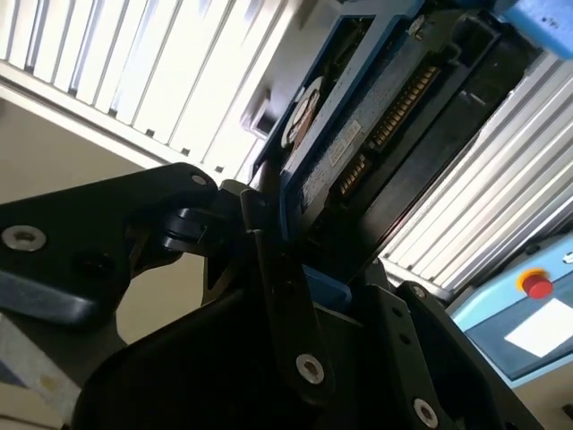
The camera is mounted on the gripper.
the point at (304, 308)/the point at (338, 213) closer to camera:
the point at (304, 308)
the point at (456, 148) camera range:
9.0 centimetres
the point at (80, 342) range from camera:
6.3 centimetres
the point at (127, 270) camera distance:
7.1 centimetres
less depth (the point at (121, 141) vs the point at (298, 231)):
the point at (298, 231)
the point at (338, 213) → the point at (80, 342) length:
7.5 centimetres
